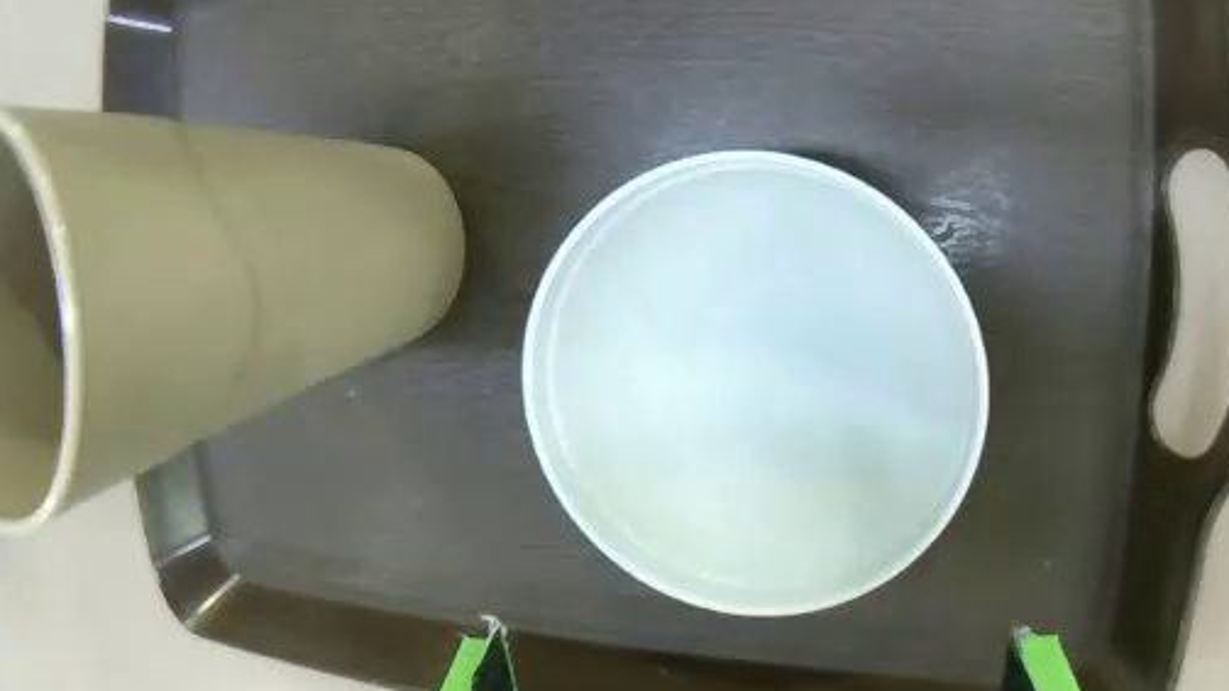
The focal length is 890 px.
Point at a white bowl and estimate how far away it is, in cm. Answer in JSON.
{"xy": [756, 382], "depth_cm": 25.9}
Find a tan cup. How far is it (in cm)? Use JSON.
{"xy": [199, 313], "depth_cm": 15.1}
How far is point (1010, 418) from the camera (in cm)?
25.0
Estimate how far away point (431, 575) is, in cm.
30.9
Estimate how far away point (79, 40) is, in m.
0.30
